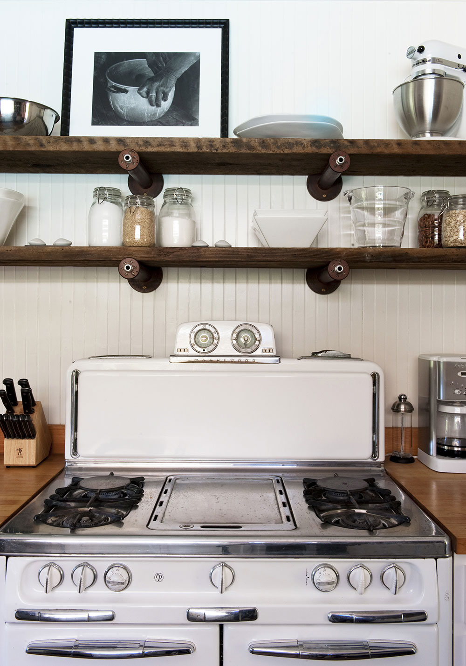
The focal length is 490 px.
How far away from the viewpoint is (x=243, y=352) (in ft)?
5.25

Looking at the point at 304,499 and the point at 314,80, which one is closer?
the point at 304,499

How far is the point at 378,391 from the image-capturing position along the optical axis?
63.6 inches

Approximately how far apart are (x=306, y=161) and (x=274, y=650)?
1371 mm

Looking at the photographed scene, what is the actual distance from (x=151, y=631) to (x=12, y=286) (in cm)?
127

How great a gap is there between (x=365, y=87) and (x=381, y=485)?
141 centimetres

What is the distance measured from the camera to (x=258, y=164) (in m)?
1.65

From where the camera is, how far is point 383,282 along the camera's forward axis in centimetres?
182

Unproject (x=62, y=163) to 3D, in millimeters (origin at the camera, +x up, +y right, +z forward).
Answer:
(574, -580, 1664)

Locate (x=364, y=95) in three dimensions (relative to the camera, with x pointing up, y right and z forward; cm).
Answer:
(88, 49, 182)

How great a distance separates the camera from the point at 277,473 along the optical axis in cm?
157

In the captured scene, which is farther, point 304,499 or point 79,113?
point 79,113

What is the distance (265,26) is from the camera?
182cm

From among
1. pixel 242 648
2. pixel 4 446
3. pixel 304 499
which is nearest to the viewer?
pixel 242 648

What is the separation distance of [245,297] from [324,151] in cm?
57

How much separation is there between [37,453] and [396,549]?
1.14 meters

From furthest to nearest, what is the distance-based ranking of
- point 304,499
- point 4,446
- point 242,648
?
1. point 4,446
2. point 304,499
3. point 242,648

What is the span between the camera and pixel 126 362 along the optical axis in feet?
5.25

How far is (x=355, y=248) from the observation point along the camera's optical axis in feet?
4.93

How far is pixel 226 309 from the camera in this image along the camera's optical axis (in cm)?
180

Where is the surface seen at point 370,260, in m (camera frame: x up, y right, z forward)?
(0.22, 0.42, 1.51)

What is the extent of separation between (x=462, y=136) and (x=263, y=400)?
123cm

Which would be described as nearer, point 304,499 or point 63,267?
point 304,499
